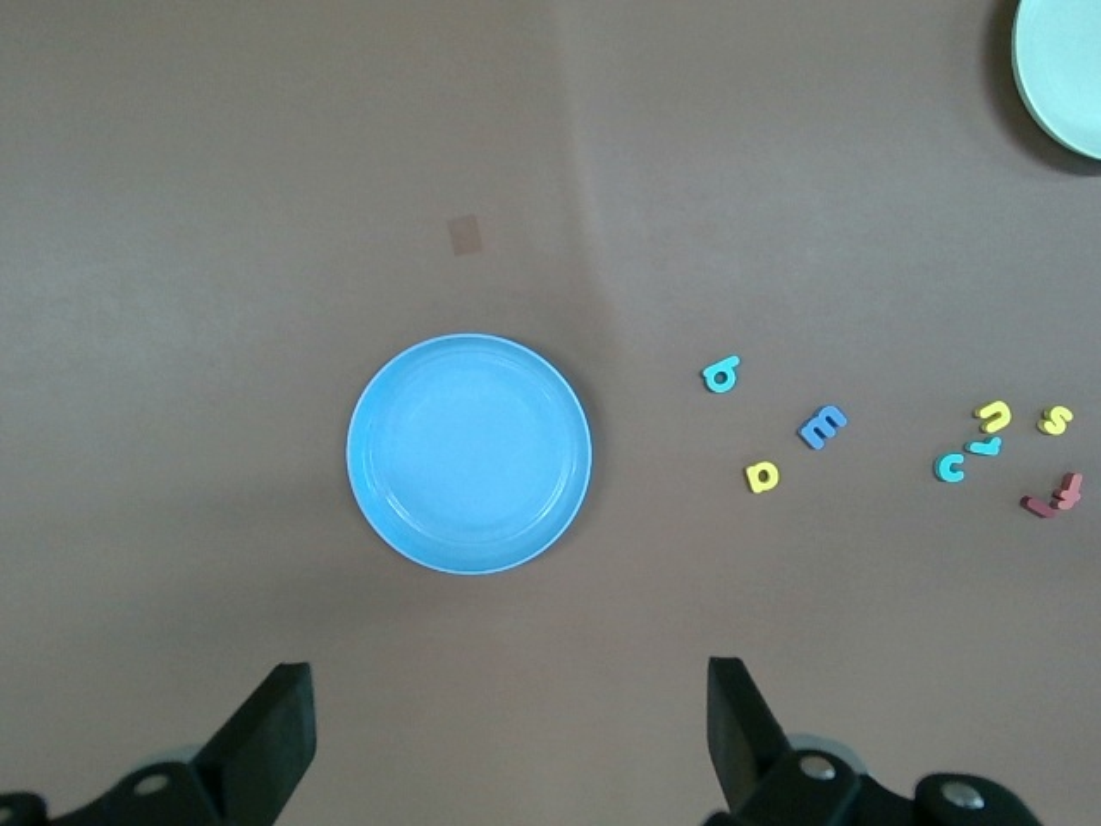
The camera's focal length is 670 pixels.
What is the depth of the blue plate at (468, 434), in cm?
54.5
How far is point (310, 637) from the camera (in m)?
0.581
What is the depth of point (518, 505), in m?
0.566
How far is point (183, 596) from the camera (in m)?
0.574
